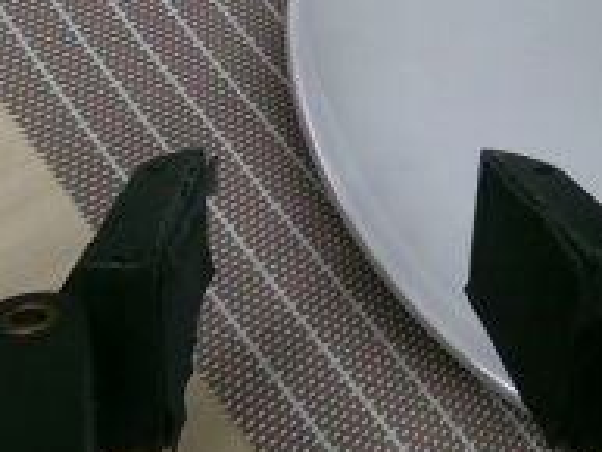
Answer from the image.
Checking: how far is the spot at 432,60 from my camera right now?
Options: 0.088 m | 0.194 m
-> 0.194 m
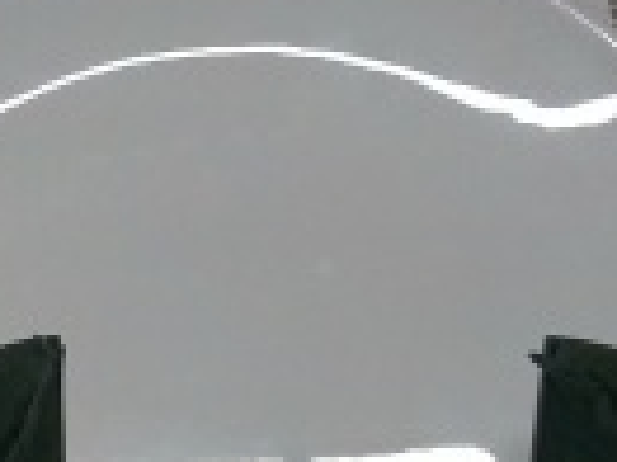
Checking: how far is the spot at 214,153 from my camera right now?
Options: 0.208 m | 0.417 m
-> 0.208 m
